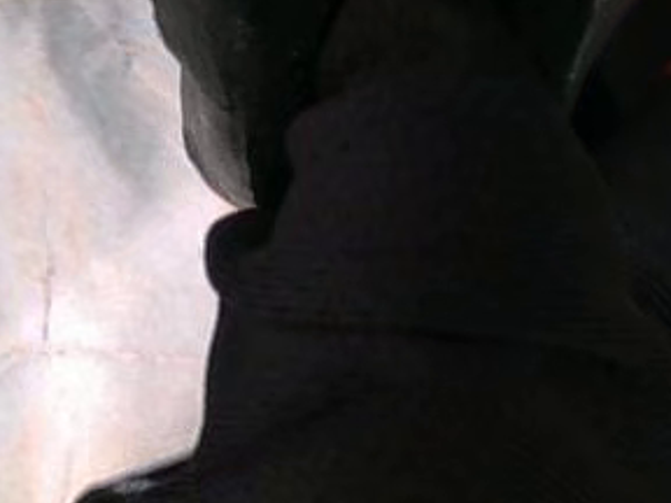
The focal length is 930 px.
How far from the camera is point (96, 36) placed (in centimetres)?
80.4

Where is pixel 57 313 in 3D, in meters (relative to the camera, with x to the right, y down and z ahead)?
(-0.246, 0.054, 0.828)

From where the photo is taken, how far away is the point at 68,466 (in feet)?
2.727

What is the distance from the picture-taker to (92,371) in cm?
82.3

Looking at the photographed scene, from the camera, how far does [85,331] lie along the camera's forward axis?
0.822m

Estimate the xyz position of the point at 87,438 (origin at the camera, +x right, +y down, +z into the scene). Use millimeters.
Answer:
(-219, 166, 826)

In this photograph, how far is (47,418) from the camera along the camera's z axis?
0.833 meters

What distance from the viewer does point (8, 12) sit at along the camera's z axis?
822mm

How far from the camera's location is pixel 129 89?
2.628 ft

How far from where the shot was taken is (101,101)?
0.807m

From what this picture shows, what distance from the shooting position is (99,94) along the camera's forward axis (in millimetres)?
807
